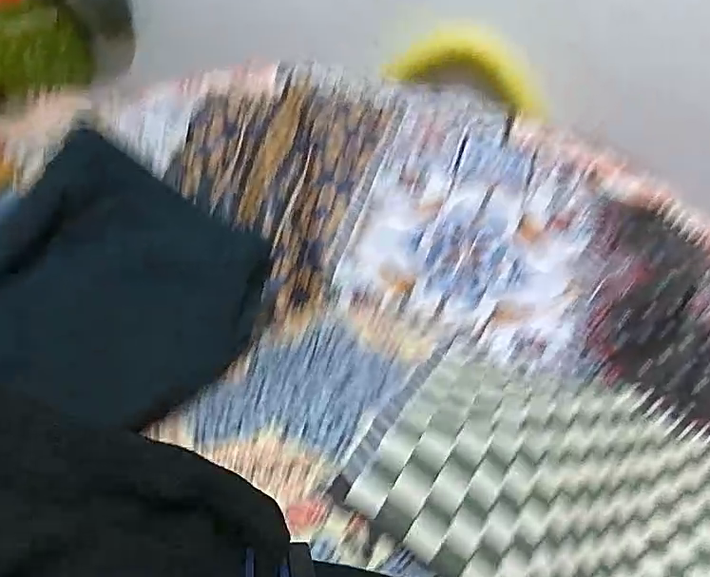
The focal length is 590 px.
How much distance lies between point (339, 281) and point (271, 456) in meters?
0.231

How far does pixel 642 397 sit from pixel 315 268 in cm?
26.0

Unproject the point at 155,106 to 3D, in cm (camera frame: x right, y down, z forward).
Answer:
(-19.9, -19.9, 57.6)

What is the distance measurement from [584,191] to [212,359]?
37.5 centimetres

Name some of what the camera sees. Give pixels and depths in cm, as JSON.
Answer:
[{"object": "quilt", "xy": [559, 455], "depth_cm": 29.3}]

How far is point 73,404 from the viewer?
0.954ft

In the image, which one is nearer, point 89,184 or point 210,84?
point 89,184

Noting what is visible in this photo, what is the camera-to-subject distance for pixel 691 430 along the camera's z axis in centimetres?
34.6

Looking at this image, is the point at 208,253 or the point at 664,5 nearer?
the point at 208,253

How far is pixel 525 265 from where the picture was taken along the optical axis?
0.462 metres

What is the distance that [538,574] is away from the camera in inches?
9.42

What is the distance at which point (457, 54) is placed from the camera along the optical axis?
1.212 meters

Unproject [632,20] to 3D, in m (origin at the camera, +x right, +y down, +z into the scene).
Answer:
(0.594, -0.589, 1.055)

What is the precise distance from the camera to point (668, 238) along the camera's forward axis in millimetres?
475

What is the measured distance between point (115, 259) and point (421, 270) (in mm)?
226

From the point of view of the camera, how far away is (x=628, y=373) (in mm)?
385

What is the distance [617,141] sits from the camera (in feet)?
3.977

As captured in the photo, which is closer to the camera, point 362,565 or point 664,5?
point 362,565
